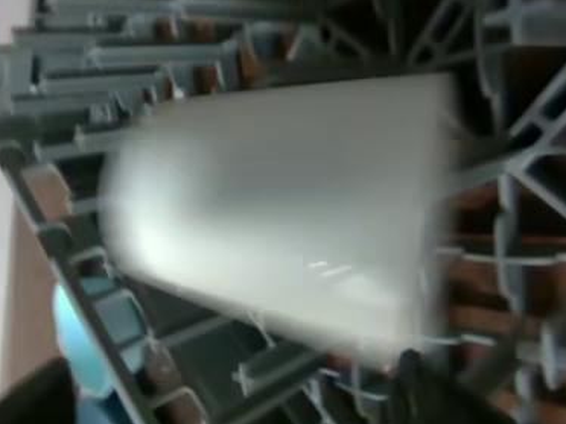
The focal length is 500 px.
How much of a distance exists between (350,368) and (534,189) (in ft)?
0.45

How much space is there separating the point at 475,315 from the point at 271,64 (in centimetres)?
15.4

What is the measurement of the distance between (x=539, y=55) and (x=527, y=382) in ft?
0.41

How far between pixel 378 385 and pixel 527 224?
4.65 inches

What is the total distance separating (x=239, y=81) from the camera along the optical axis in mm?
289

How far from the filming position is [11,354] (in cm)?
94.3

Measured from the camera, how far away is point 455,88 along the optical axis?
19.7 centimetres

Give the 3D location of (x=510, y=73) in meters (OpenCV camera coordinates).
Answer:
(0.080, -0.049, 0.185)

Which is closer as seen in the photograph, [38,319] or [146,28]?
[146,28]

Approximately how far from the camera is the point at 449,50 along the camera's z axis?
0.20 m

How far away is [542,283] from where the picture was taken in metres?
0.20

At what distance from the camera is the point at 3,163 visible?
14.38 inches

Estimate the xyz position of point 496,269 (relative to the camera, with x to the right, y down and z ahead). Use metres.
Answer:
(0.083, 0.023, 0.205)

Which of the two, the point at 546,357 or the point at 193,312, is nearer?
the point at 546,357

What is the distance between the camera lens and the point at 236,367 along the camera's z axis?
1.069 ft

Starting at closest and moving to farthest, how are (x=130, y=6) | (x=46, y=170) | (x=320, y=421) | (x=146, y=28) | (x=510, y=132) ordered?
(x=510, y=132) < (x=130, y=6) < (x=320, y=421) < (x=146, y=28) < (x=46, y=170)

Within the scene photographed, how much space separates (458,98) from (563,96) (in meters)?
0.03

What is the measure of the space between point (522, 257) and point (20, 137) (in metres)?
0.37

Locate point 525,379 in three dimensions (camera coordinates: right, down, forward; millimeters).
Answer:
(95, 66, 206)

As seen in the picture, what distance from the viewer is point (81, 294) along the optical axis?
31.7 centimetres

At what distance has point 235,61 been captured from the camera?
0.938 feet

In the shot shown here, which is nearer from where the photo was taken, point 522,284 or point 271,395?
point 522,284

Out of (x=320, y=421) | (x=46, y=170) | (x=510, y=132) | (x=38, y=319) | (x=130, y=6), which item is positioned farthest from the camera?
(x=38, y=319)
